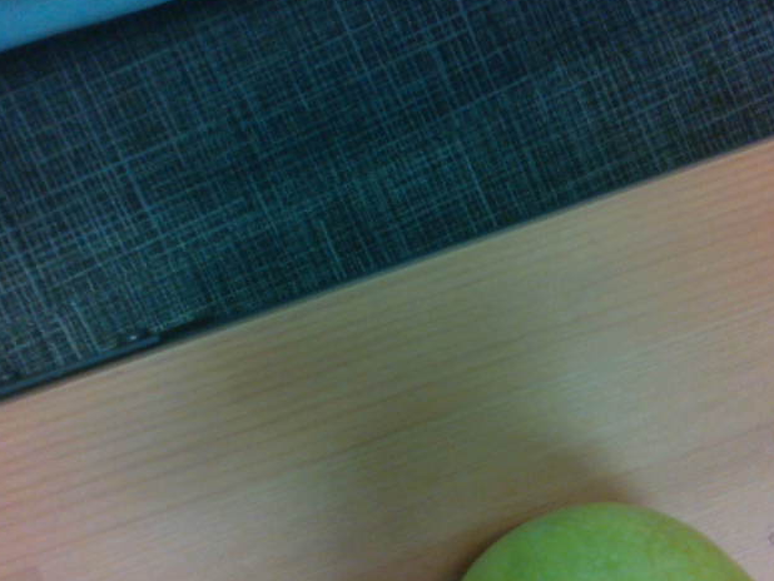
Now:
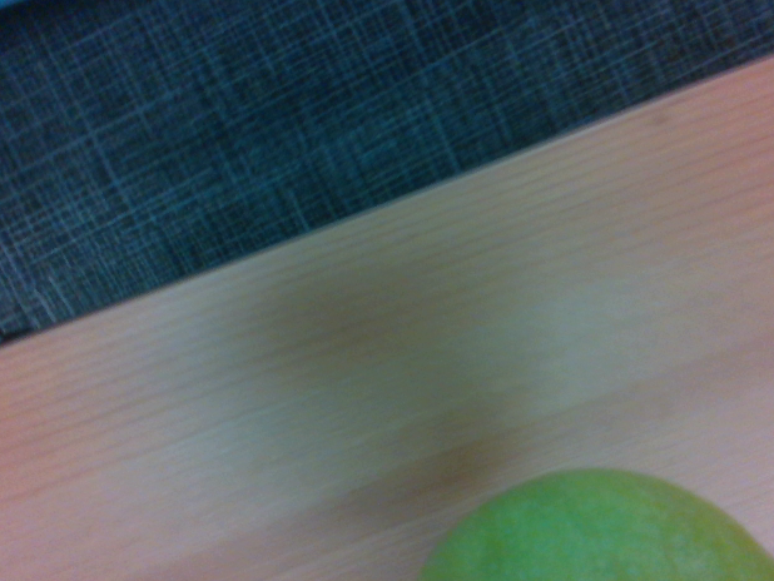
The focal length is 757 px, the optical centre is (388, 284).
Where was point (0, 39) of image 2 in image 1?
[37, 63]
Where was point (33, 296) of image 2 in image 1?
[53, 320]
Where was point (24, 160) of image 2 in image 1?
[52, 184]
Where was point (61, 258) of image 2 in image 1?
[86, 282]
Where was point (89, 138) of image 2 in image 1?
[121, 165]
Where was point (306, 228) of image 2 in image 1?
[336, 259]
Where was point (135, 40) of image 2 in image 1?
[172, 74]
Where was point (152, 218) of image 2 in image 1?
[181, 244]
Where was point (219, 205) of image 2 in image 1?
[250, 234]
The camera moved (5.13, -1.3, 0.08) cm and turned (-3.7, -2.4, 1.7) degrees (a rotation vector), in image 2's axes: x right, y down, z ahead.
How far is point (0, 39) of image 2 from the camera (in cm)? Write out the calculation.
Match in image 1: (37, 63)
Lens distortion: small
Corrected for the turn = (37, 63) rotated by (3.7, 2.4, -1.7) degrees = (61, 24)
Shift in x = 61 - 0 = 61 px
Pixels from centre = 61 - 388 = -327 px
Depth = (focal length * move right - pixels from centre * move ahead) / shift = (757 * 5.13 - (-327) * 0.08) / 61 = (3883.41 - (-26.16)) / 61 = 3909.57 / 61 = 64.1 cm
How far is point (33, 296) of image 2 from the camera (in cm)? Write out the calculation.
Match in image 1: (53, 320)
Lens distortion: small
Corrected for the turn = (53, 320) rotated by (3.7, 2.4, -1.7) degrees = (91, 280)
Shift in x = 91 - 33 = 58 px
Pixels from centre = 91 - 388 = -297 px
Depth = (focal length * move right - pixels from centre * move ahead) / shift = (757 * 5.13 - (-297) * 0.08) / 58 = (3883.41 - (-23.76)) / 58 = 3907.17 / 58 = 67.4 cm
